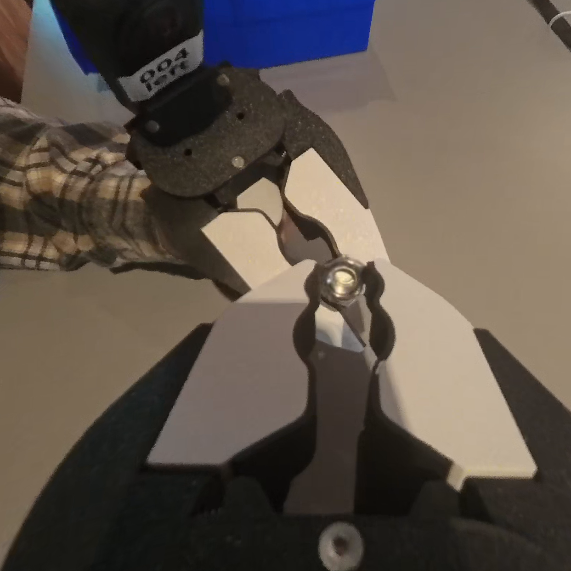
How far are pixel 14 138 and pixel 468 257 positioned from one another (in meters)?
0.346

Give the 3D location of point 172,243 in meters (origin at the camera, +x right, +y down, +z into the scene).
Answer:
(-0.049, -0.019, 0.181)

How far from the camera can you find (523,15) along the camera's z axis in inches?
15.88

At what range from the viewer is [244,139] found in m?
0.181

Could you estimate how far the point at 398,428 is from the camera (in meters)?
0.066

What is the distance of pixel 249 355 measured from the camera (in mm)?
87

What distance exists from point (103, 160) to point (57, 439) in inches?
7.39

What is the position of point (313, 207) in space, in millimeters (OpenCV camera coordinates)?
(16, -37, 177)

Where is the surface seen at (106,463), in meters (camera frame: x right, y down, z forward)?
(-0.029, 0.030, 0.068)

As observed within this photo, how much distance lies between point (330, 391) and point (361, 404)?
0.076 ft

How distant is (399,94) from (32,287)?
1.229ft

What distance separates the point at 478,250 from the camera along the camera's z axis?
284 millimetres

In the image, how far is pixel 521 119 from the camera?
1.103ft

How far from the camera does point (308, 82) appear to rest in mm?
395

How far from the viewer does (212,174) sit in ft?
0.587

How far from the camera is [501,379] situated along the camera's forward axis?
73 mm
